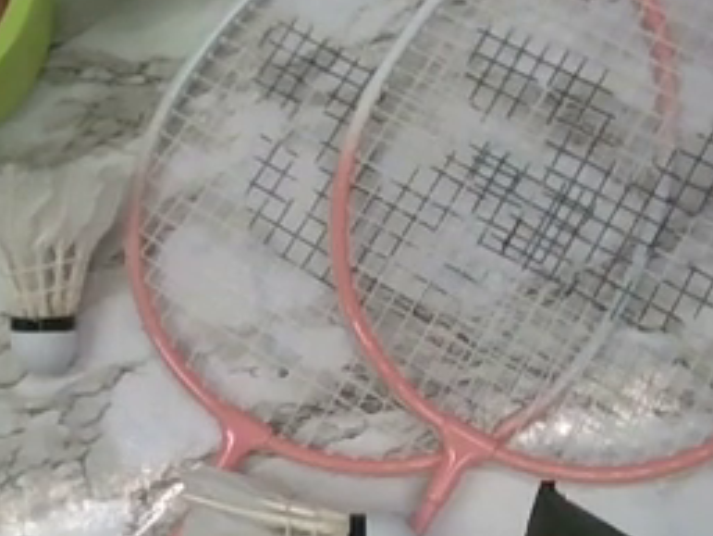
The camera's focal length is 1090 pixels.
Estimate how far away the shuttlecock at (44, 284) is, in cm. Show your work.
Actual size ≈ 8.0 cm
Edge pixels: (39, 169), (48, 372)
Size in the image = √((48 - 39)² + (372 - 169)²) = 203 px
Distance = focal length · actual size / size in the image = 1090 · 8.0 / 203 = 43.0 cm
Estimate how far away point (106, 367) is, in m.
0.447
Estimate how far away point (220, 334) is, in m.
0.440
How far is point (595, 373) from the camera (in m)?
0.417
